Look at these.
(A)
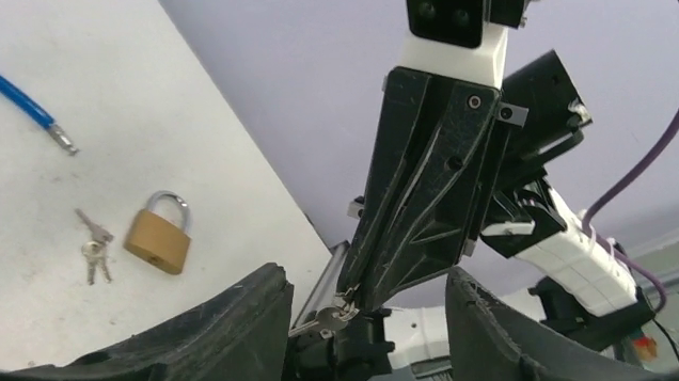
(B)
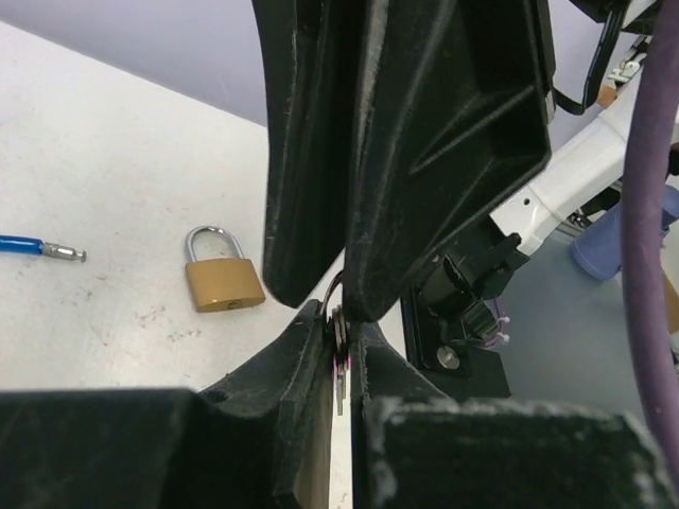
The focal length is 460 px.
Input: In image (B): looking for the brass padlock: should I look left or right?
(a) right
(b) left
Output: (b)
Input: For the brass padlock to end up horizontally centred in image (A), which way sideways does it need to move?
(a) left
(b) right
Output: (b)
